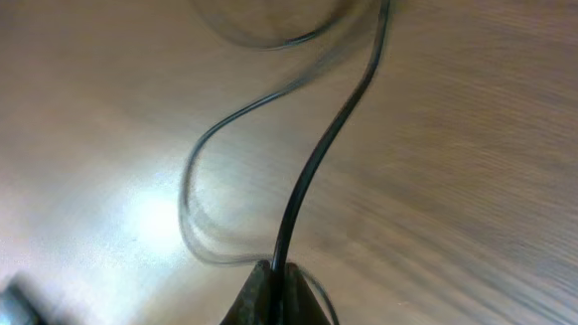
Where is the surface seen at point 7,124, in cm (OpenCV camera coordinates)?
(-37.0, -5.0, 40.9)

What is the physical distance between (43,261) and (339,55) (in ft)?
1.484

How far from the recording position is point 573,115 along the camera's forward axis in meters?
0.144

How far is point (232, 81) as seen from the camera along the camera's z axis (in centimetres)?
22.8

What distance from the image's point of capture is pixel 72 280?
37.4 cm

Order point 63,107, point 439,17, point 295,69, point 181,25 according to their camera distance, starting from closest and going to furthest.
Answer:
point 439,17 < point 295,69 < point 181,25 < point 63,107

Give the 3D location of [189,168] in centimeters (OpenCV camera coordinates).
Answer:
(-8.1, 0.5, 25.9)

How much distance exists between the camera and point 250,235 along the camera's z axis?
0.781 ft

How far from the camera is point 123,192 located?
0.306 metres

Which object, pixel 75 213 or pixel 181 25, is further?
pixel 75 213

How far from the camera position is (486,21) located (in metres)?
0.154

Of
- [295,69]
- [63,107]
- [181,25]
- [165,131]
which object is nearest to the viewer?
[295,69]

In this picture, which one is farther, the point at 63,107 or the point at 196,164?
the point at 63,107

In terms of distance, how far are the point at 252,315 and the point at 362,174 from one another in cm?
14.1

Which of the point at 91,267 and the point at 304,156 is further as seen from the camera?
the point at 91,267

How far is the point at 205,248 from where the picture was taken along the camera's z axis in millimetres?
263

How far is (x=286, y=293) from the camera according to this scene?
7.2 cm

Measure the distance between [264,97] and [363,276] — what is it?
5.17 inches

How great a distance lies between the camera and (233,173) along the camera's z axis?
0.238 m

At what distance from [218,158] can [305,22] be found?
11.4cm

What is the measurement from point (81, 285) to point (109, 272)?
6.6cm

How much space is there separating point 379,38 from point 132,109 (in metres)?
0.219

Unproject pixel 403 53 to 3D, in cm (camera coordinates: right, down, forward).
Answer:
(6.1, -5.9, 17.3)
